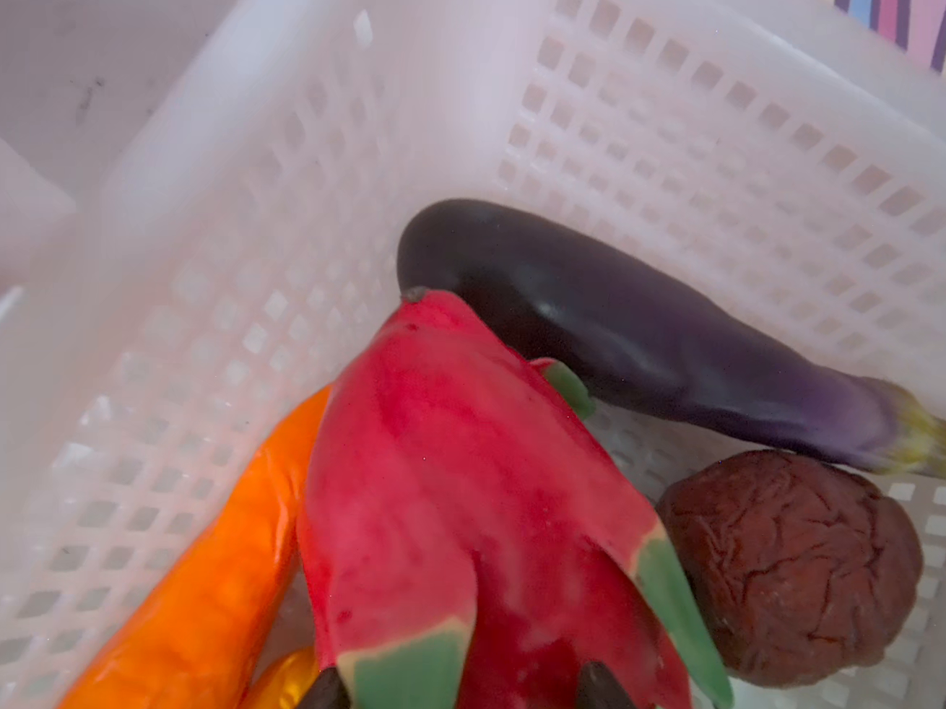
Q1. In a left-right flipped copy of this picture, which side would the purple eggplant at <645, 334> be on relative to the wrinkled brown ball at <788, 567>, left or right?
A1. right

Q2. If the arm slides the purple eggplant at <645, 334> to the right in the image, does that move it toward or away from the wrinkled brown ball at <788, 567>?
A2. toward

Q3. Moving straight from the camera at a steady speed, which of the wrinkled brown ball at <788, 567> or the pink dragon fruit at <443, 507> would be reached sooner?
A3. the pink dragon fruit

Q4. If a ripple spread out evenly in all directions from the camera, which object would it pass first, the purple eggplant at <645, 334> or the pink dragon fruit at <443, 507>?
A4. the pink dragon fruit

